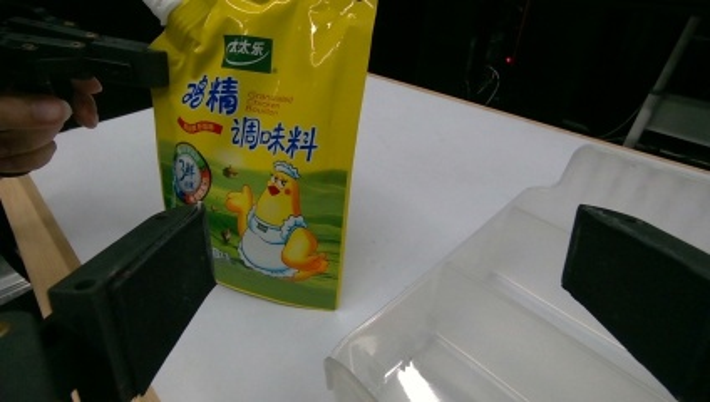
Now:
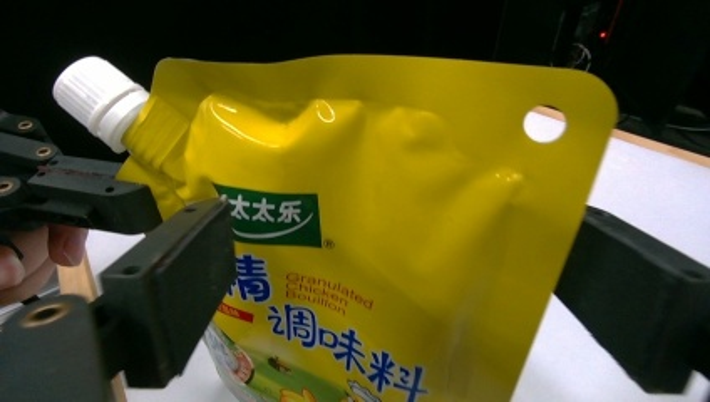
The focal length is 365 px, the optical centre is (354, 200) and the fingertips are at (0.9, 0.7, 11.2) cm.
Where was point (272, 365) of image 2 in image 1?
[224, 175]
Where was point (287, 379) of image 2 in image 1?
[233, 182]
